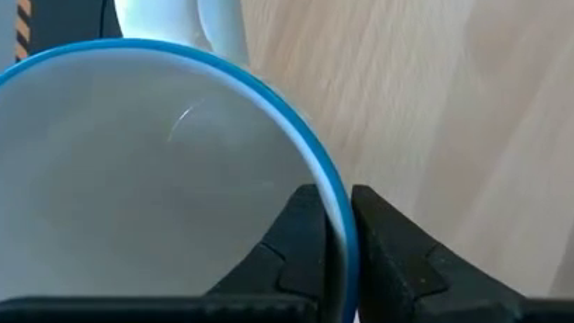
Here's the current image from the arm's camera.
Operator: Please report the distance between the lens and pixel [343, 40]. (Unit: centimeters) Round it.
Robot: 20 centimeters
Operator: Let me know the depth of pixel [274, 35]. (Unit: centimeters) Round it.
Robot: 20 centimeters
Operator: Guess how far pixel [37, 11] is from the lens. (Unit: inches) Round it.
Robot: 43 inches
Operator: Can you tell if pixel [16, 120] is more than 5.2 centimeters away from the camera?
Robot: yes
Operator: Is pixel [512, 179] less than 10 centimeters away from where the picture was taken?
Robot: no
